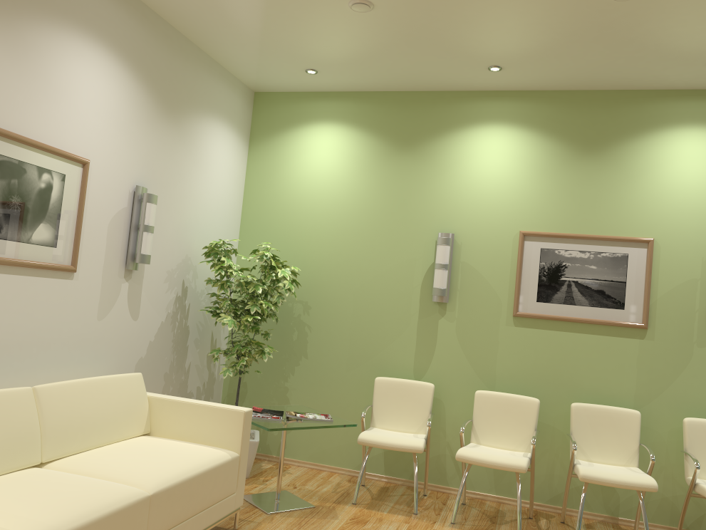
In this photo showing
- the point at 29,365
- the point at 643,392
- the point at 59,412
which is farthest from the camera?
the point at 643,392

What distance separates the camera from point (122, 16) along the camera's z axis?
4.09 m

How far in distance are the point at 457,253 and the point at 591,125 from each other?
1.47 m

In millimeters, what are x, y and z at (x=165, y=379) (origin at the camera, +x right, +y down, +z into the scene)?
(-1451, 885, 4880)

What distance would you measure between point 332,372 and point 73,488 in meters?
2.91

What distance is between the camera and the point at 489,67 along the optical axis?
4.83 m

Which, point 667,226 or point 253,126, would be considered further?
point 253,126

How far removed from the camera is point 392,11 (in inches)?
160

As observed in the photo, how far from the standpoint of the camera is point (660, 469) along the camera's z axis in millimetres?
4721

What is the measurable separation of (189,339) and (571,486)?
324 centimetres

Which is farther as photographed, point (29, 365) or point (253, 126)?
point (253, 126)

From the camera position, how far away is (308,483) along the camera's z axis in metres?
5.03

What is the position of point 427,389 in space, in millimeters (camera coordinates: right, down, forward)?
(598, 1004, 5102)

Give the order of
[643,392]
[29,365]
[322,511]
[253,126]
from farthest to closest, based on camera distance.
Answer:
[253,126]
[643,392]
[322,511]
[29,365]

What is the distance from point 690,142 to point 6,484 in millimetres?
4991

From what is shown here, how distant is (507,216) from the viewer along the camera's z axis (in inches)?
205

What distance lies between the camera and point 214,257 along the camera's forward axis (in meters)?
4.91

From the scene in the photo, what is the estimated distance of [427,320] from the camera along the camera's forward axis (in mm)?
5310

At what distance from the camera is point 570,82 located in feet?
16.4

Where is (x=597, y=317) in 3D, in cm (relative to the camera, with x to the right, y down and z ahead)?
(190, 41, 493)

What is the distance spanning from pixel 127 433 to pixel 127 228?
4.52 feet

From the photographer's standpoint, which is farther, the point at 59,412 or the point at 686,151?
the point at 686,151

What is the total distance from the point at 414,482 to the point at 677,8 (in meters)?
3.52
